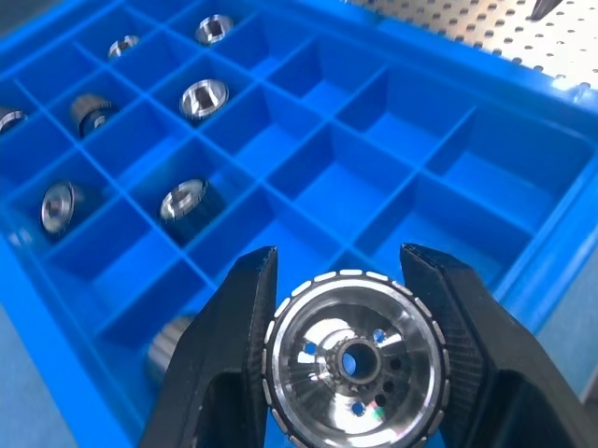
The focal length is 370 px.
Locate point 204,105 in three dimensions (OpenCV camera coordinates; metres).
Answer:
(-0.063, -0.081, 0.238)

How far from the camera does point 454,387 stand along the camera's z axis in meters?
0.069

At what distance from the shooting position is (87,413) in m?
0.121

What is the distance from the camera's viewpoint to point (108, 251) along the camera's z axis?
20.7 centimetres

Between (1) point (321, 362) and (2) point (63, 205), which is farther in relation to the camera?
(2) point (63, 205)

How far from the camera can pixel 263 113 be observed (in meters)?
0.236

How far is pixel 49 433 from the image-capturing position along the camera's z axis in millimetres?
175

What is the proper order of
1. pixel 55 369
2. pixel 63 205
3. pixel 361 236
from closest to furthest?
1. pixel 55 369
2. pixel 361 236
3. pixel 63 205

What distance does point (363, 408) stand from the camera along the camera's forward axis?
0.244 feet

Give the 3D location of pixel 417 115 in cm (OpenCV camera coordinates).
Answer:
(6.9, -6.8, 21.7)

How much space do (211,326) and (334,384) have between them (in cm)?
2.9

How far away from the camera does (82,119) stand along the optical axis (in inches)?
9.49

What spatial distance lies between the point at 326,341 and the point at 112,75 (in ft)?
0.873

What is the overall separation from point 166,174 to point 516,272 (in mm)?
180

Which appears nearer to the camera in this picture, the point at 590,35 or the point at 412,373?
the point at 412,373

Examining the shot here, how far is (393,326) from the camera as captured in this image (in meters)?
0.080

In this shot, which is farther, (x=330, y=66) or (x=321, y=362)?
(x=330, y=66)

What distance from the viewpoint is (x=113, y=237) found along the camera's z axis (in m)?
0.206

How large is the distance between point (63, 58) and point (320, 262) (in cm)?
26.3

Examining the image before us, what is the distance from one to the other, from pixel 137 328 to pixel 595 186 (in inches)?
8.02

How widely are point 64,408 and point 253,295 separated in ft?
0.326

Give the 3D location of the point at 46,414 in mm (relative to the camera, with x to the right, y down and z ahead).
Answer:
(-127, 93, 179)

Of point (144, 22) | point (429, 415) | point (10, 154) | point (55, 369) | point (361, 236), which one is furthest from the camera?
point (144, 22)
